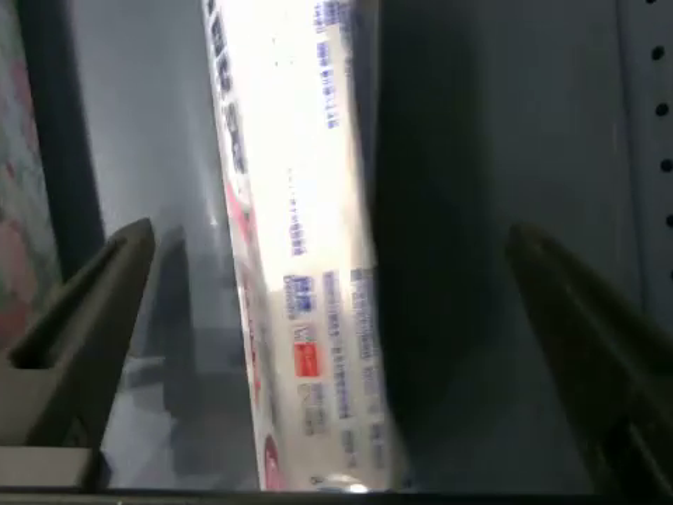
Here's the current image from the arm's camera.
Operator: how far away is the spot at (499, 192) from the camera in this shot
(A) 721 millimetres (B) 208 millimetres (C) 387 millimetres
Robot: B
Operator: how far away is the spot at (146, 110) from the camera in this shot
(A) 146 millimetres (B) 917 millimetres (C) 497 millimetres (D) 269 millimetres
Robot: A
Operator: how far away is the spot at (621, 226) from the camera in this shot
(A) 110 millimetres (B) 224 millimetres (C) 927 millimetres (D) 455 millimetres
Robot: B
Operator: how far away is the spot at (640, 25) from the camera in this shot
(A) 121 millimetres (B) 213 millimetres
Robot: B
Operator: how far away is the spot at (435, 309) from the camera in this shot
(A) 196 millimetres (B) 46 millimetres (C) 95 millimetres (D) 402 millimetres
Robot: A
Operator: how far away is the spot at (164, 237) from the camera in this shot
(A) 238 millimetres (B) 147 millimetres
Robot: B
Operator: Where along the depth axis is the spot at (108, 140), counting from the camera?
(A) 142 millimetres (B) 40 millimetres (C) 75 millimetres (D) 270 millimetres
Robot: A
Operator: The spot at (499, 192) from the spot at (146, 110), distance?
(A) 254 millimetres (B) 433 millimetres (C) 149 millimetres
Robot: C
